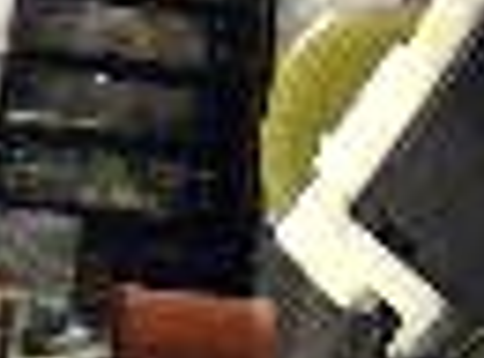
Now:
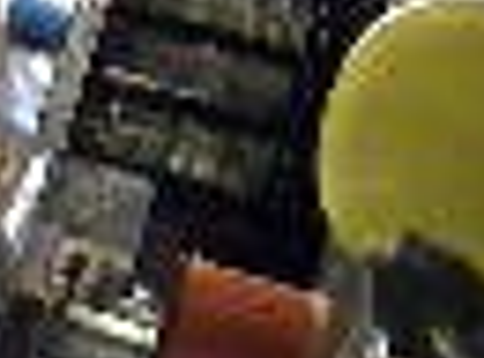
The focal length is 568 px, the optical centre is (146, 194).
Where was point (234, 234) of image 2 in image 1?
[161, 257]
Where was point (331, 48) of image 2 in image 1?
[230, 60]
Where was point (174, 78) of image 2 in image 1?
[81, 112]
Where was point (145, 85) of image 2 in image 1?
[53, 124]
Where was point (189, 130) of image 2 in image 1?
[103, 161]
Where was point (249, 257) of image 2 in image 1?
[178, 276]
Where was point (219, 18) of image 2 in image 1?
[117, 47]
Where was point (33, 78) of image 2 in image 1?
out of view
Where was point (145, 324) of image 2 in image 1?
out of view
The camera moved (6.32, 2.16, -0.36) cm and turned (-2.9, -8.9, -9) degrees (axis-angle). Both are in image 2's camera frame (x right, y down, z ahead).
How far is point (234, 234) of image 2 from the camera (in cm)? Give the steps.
In image 1: (161, 257)
Lens distortion: small
Corrected for the turn = (161, 257) rotated by (2.9, 8.9, 9) degrees = (242, 237)
Shift in x = 242 − 234 = 8 px, too small to triangulate
Estimated depth ≈ 404.9 cm
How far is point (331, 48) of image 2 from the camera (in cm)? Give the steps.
In image 1: (230, 60)
Lens distortion: too large to triangulate
Estimated depth ≈ 381.0 cm
